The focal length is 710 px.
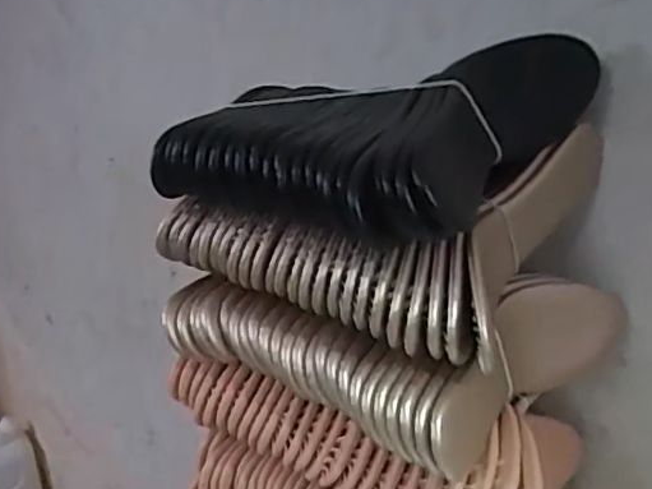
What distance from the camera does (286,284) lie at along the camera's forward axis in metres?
0.451

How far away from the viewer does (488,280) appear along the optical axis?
467 mm

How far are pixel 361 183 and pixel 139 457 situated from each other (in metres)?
1.198

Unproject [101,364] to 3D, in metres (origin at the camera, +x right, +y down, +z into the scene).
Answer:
(-0.445, 0.238, 1.416)

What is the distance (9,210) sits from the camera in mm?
1521

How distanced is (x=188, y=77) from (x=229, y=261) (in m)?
0.596

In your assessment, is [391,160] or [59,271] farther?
[59,271]

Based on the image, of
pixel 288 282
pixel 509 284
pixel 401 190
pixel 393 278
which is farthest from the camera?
pixel 509 284

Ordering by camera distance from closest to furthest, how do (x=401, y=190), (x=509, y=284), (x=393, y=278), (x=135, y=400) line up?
(x=401, y=190) → (x=393, y=278) → (x=509, y=284) → (x=135, y=400)

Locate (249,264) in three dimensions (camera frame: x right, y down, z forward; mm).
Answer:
(-50, 13, 469)

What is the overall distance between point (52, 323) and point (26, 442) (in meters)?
0.358

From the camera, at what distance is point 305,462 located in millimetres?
481

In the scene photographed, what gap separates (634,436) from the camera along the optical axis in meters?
0.552

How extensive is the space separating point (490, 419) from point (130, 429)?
114.0 cm

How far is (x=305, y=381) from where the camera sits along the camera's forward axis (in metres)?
0.465

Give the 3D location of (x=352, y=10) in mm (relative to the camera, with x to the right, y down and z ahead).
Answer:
(30, -257, 784)

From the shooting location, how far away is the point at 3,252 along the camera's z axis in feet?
5.168

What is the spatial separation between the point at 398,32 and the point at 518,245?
443mm

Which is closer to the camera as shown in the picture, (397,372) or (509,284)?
(397,372)

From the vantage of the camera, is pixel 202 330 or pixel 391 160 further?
pixel 202 330

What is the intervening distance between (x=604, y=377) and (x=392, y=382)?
0.224m

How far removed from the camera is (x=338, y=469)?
0.459m

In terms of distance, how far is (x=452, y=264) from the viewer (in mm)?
388
